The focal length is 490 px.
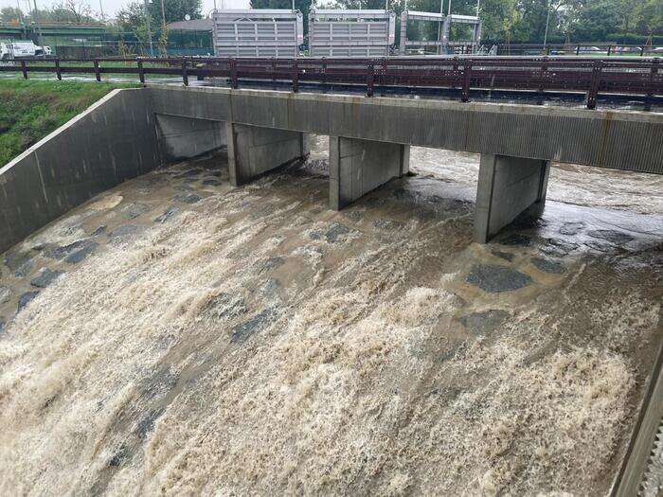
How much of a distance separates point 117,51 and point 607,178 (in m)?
47.6

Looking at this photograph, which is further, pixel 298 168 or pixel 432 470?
pixel 298 168

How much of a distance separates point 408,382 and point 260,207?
8.92 m

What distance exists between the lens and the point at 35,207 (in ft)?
56.0

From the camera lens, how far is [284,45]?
24844 mm

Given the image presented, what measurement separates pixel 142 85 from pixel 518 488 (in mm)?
19253

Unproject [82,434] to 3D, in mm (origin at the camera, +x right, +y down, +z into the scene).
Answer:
(-4846, 3619, 9633)

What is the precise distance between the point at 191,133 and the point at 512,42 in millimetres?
34179

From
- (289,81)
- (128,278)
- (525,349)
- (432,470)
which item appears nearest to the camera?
(432,470)

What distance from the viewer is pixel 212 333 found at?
1084 cm

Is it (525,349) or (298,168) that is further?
(298,168)

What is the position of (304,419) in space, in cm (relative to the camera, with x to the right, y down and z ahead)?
(-46, 294, 848)

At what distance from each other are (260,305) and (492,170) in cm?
605

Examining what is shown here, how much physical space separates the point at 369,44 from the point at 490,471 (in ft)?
71.9

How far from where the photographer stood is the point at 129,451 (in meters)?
9.02

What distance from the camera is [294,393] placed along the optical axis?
29.3ft

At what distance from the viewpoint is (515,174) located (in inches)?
474

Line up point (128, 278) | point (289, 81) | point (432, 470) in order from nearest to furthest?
point (432, 470)
point (128, 278)
point (289, 81)

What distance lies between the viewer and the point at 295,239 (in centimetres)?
1353

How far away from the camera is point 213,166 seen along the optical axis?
20.2 m

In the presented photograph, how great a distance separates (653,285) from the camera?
958 centimetres

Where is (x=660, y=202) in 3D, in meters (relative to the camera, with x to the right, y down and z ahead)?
(10.01, -1.41, 15.03)
